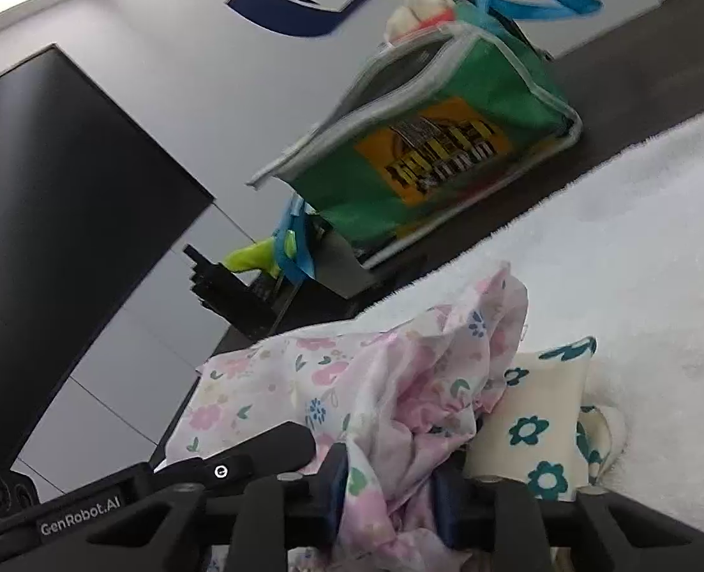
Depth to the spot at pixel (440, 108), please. Depth: 38.3cm.
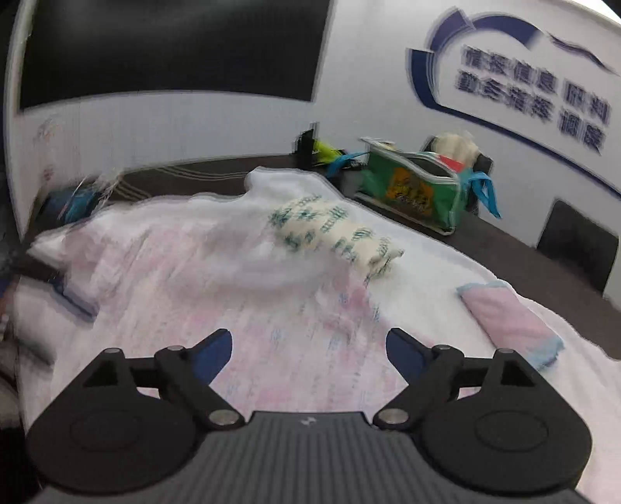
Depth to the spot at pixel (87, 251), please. Depth: 31.9cm.
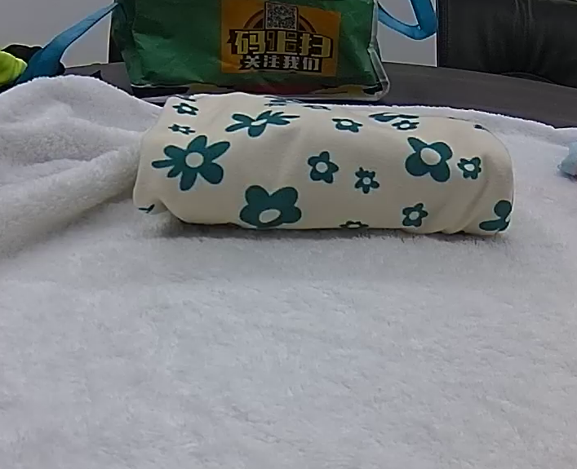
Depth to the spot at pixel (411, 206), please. Depth: 29.6cm.
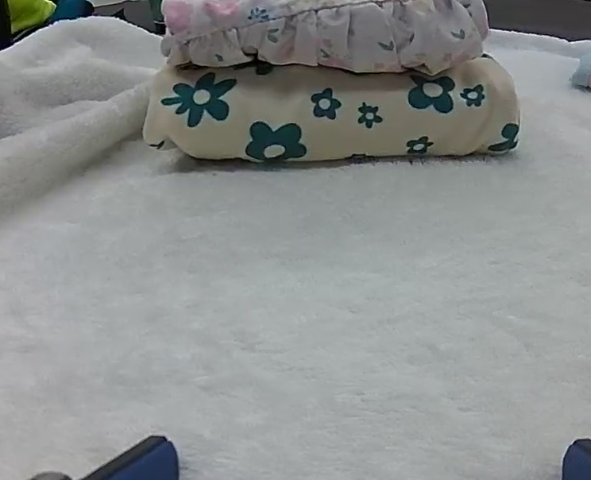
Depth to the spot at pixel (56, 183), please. Depth: 29.5cm.
